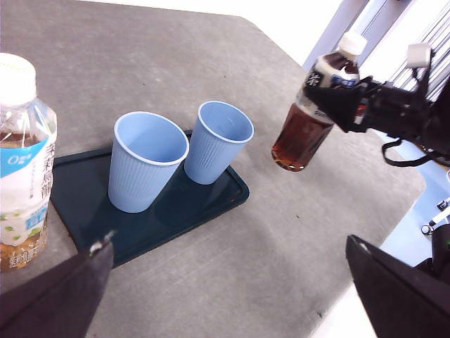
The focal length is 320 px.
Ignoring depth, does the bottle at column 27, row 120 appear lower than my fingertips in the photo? No
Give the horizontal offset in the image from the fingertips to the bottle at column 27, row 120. 5.3 inches left
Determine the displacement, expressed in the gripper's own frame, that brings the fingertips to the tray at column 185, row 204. 2.6 inches left, 5.4 inches down and 12.0 inches forward
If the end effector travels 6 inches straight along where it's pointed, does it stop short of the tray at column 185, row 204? Yes
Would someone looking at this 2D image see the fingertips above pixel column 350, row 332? Yes
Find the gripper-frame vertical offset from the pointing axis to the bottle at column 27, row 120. 1.1 inches up
